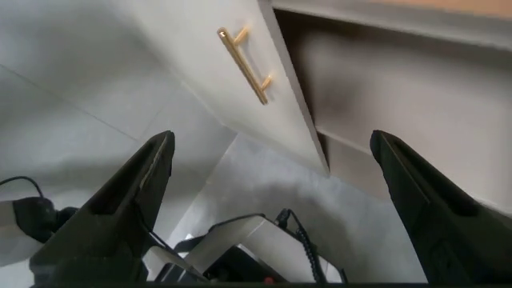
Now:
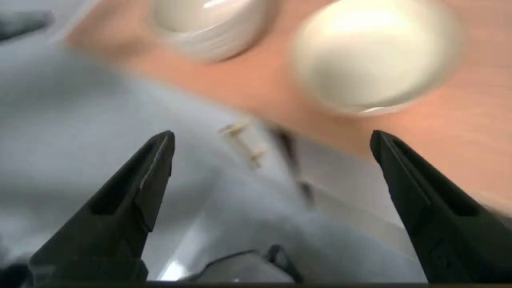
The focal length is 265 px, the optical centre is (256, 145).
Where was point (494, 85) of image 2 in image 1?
out of view
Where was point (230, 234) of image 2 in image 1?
[240, 199]
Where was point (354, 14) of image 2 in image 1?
out of view
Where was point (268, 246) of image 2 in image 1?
[278, 210]
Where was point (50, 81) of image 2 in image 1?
out of view
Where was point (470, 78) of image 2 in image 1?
out of view
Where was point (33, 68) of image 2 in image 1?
out of view
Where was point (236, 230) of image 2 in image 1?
[246, 195]
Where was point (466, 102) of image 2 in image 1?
out of view
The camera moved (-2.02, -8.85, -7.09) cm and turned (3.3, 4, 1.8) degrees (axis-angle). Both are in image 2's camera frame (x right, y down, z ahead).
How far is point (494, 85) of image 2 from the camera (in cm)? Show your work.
Match in image 1: out of view, so can't triangulate
Depth by eye ≈ 23.4 cm
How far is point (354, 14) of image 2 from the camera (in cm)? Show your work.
Match in image 1: out of view, so can't triangulate
Depth by eye ≈ 29.2 cm
